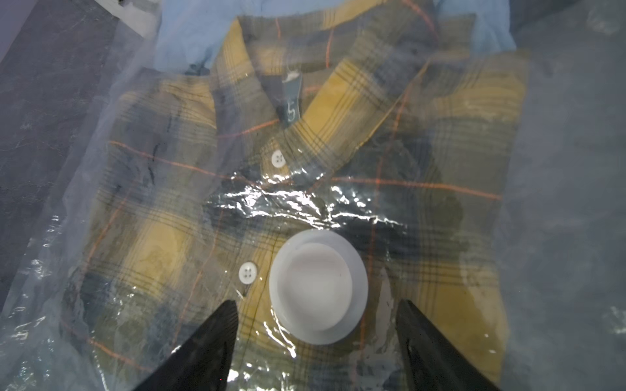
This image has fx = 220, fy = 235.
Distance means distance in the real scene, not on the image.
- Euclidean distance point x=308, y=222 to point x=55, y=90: 0.469 m.
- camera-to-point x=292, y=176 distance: 0.138 m.
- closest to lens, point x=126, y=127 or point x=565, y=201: Point x=565, y=201.
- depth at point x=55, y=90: 0.336 m.
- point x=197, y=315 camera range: 0.159 m.
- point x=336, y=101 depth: 0.130 m.
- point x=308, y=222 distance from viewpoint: 0.134 m.
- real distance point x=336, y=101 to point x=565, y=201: 0.146 m.
